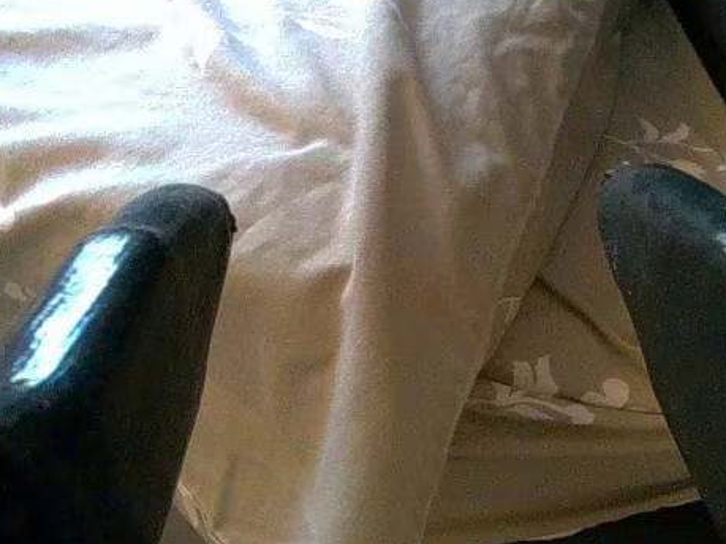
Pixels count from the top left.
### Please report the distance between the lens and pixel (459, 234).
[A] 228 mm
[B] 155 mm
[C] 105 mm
A

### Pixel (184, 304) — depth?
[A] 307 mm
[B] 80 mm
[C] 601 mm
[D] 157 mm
B

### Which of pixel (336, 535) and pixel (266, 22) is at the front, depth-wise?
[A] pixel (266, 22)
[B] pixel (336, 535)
B

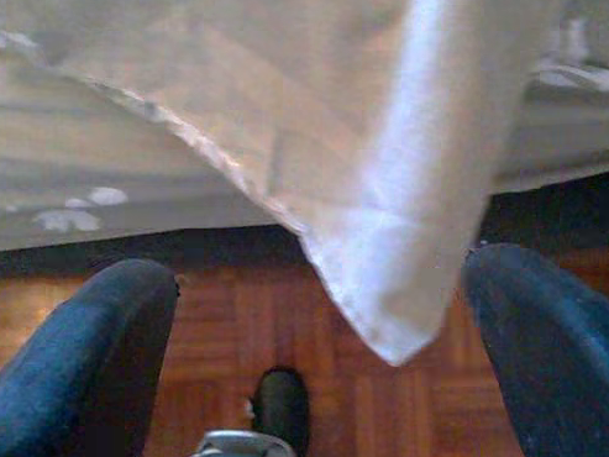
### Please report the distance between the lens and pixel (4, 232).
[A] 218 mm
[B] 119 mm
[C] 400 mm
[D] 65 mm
C

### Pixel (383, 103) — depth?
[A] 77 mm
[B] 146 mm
B

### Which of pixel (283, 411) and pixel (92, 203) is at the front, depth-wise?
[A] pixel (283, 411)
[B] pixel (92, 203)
B

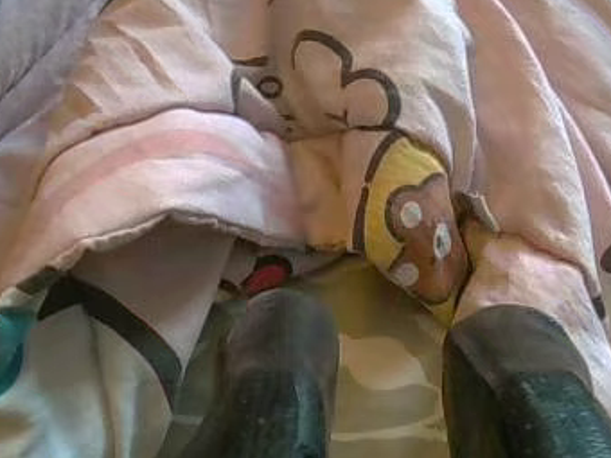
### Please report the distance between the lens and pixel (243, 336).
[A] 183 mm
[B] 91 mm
B

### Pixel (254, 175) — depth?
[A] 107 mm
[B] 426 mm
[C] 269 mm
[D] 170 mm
C

